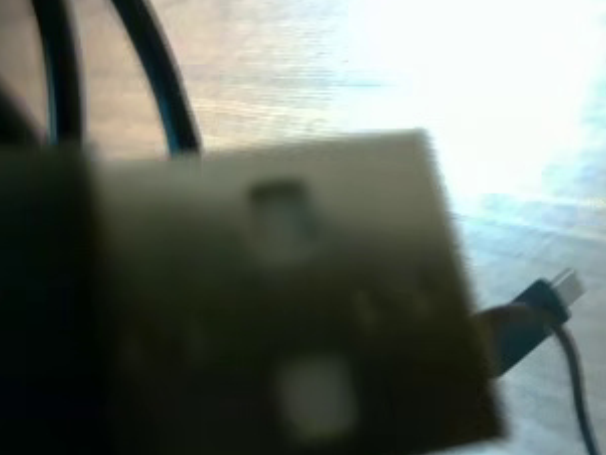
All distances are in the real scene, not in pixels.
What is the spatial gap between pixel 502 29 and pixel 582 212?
0.082 meters

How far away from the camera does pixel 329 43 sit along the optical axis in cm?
34.2

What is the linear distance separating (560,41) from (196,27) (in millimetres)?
262

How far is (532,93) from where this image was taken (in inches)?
10.02

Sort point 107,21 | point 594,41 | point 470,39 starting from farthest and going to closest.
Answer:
point 107,21, point 470,39, point 594,41

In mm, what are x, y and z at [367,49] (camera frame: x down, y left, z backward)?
(-86, -32, -321)

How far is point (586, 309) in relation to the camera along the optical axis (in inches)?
9.37

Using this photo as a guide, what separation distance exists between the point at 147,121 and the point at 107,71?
3.08 inches

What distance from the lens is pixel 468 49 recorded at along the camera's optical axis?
0.277 m

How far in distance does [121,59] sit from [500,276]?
1.205 ft

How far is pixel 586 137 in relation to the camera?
0.237 m

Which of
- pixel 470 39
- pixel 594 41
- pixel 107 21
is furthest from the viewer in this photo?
pixel 107 21

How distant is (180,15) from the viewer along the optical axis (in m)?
0.452

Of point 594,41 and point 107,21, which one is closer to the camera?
point 594,41

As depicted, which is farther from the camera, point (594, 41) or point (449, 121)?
point (449, 121)

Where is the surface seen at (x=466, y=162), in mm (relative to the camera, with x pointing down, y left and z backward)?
(-28, -70, -279)

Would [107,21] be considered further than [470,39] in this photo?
Yes

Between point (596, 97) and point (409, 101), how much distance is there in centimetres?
8.9

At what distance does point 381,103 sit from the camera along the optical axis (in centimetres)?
31.5

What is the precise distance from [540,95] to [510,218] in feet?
0.162

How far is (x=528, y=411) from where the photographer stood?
25.7 centimetres

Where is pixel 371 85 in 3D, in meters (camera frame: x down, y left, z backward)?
(-0.069, -0.034, -0.320)

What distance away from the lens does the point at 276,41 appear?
1.227 ft
